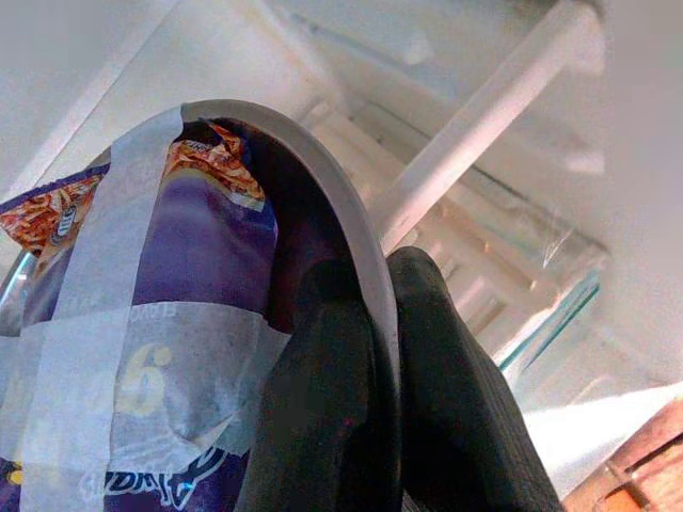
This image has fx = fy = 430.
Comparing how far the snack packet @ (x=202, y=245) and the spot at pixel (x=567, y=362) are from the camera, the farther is the spot at pixel (x=567, y=362).
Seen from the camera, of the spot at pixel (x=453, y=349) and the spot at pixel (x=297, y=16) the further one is the spot at pixel (x=297, y=16).
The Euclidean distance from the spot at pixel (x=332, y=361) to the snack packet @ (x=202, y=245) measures 5.1 cm.
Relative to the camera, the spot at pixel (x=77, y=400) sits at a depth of 9.0 cm.
